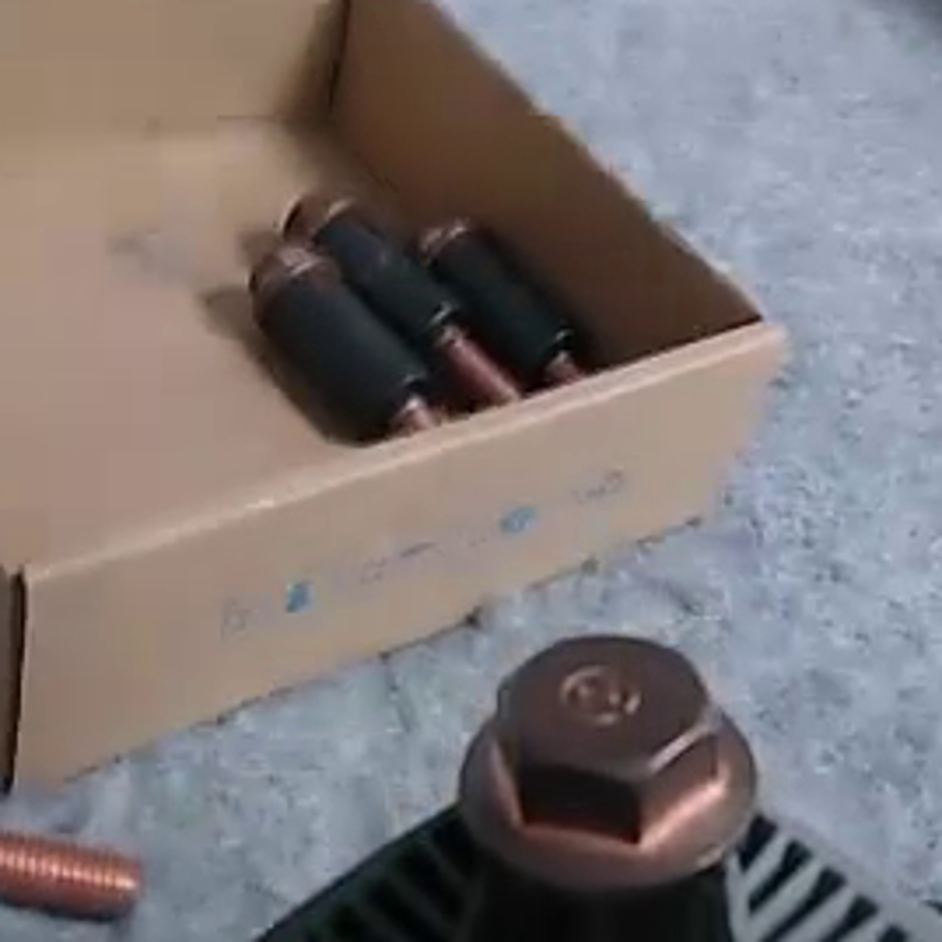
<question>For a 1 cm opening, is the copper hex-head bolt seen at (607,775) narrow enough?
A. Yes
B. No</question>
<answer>B.</answer>
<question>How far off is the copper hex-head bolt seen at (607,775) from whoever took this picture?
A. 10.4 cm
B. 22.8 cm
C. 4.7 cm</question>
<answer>A.</answer>
